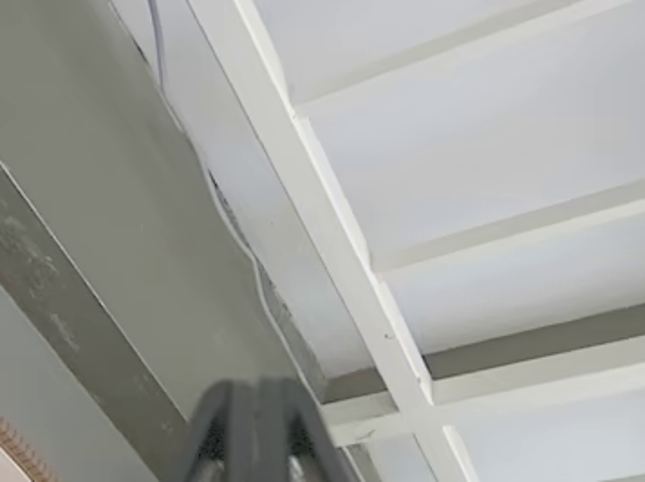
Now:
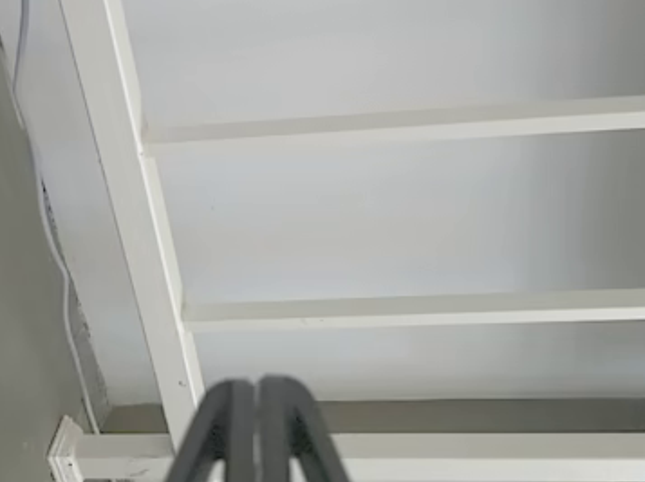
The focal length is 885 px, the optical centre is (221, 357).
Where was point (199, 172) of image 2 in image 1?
[359, 123]
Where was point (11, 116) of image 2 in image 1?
[167, 119]
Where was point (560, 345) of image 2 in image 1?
out of view
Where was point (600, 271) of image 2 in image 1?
out of view
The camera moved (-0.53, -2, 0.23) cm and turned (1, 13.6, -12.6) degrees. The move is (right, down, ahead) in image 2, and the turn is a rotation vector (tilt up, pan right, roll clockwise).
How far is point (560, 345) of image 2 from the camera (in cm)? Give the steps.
Same point in image 1: out of view, so can't triangulate
Estimated depth: about 108.2 cm
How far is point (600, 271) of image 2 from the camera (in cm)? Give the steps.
Same point in image 1: out of view, so can't triangulate
Estimated depth: about 103.7 cm
